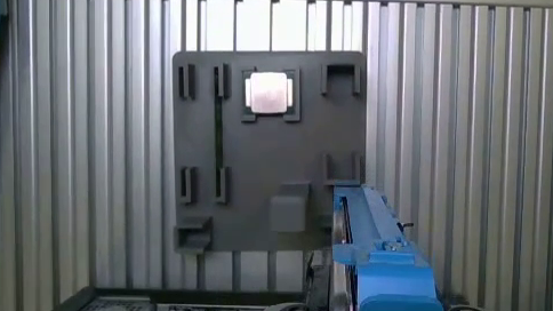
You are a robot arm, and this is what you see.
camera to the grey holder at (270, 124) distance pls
~19.1 in
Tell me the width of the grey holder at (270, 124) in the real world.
~7.9 in
